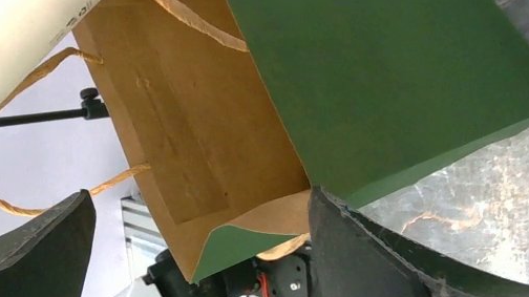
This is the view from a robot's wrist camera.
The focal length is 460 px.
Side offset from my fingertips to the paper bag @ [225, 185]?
13 millimeters to the right.
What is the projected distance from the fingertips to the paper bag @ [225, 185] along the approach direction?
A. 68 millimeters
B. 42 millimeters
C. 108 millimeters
A.
